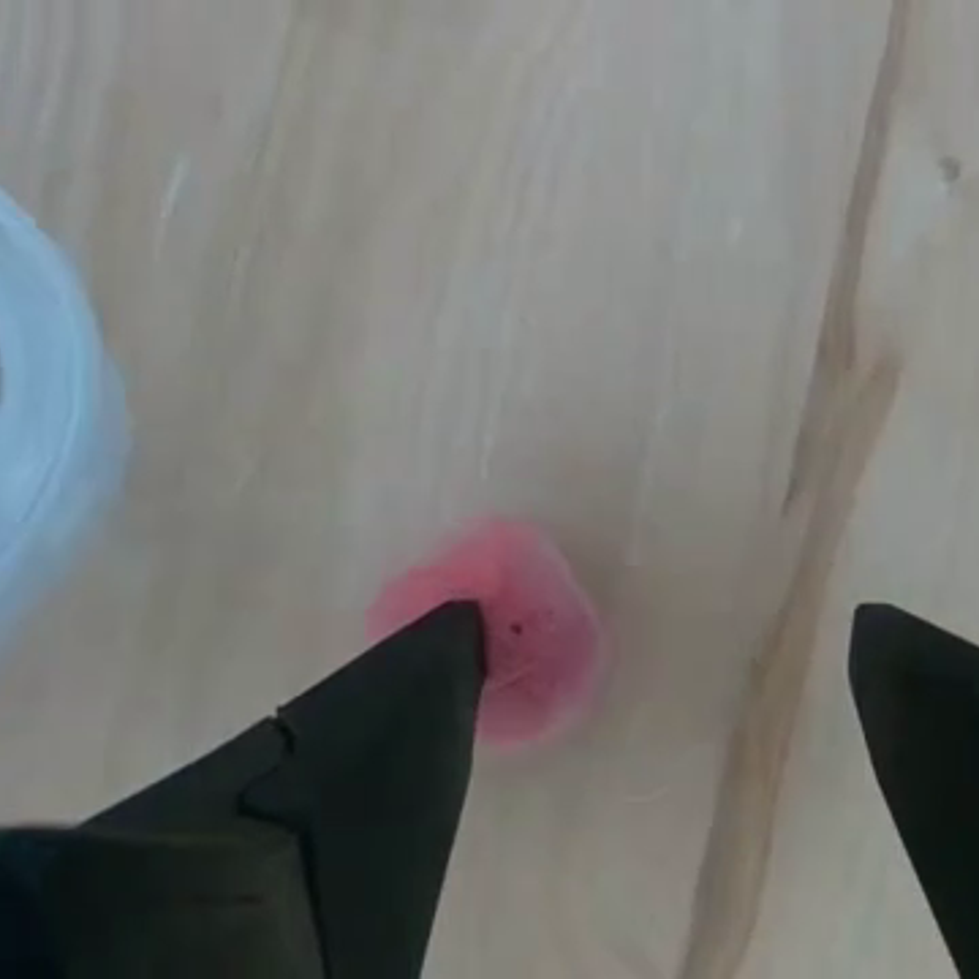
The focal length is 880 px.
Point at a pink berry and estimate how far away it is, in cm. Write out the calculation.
Pixel: (501, 624)
Edges: (427, 560), (586, 701)
Size in the image = √((586 - 427)² + (701 - 560)²) = 213 px
Actual size ≈ 3.2 cm
Depth = focal length · actual size / size in the image = 880 · 3.2 / 213 = 13.2 cm
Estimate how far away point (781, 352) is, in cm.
13.9
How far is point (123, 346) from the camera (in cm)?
13.5
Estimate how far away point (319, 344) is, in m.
0.14
